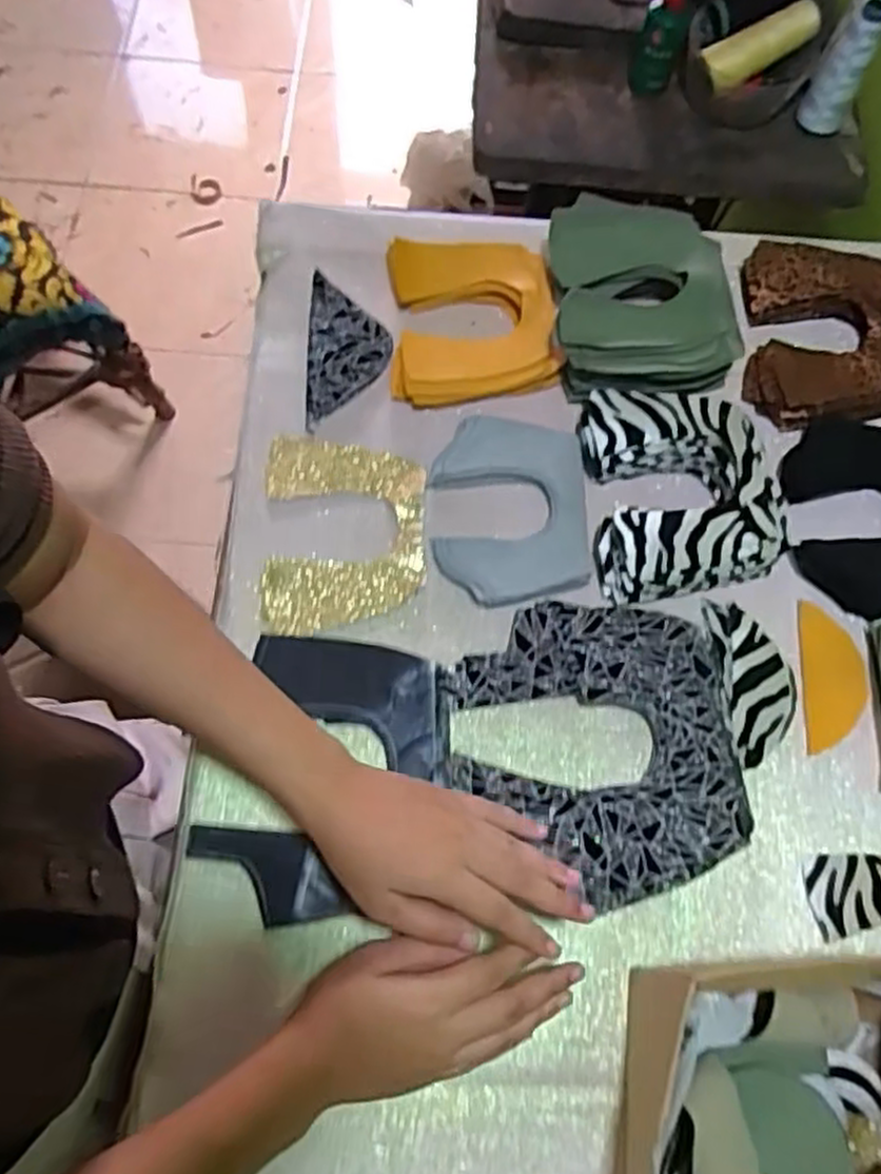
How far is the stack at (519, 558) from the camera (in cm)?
61.6
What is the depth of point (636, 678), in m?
0.538
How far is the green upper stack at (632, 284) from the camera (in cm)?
67.0
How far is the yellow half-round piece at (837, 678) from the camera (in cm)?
59.4
